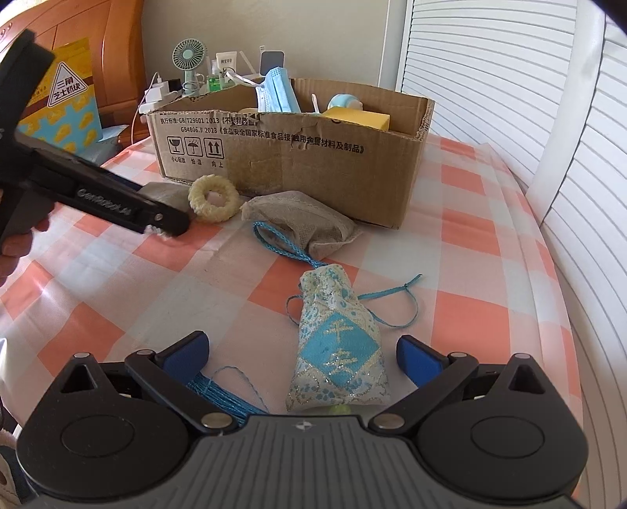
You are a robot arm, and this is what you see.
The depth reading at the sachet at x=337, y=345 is 125 mm.
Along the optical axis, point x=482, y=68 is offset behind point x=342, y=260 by 191 mm.
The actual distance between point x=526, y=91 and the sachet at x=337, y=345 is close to 487 mm.
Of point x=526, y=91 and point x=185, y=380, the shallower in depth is point x=185, y=380.
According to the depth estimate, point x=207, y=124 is 208 mm from the camera.
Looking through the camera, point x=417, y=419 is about 62 mm away.
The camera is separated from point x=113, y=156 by 586 mm.
